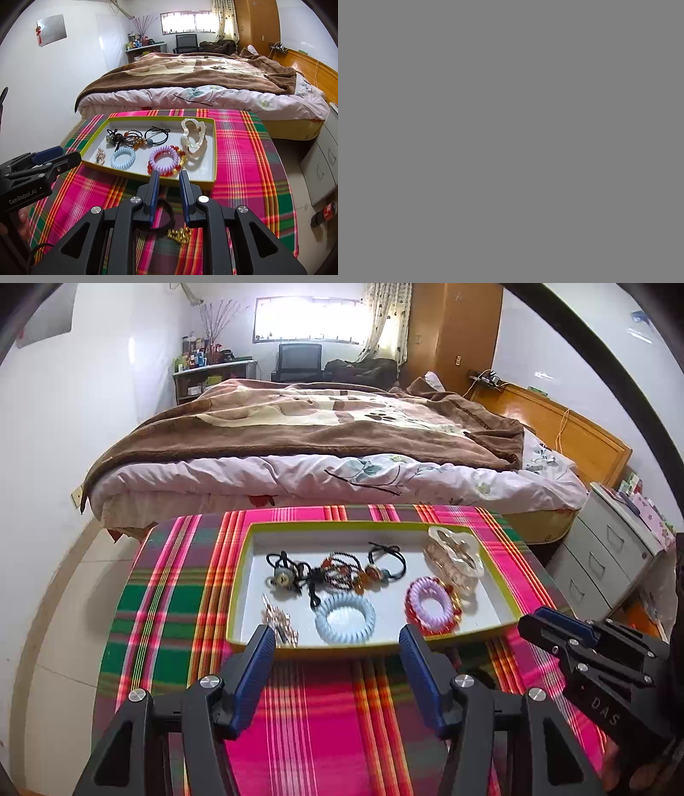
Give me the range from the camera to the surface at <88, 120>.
16.5 inches
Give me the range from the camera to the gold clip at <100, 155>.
10.5 inches
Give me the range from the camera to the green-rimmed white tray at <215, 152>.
8.3 inches
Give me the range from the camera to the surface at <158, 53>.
62.2 inches
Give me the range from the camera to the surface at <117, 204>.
7.4 inches
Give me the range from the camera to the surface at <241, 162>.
8.5 inches
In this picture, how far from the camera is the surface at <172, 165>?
8.7 inches
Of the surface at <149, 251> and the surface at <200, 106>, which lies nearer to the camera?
The surface at <149, 251>
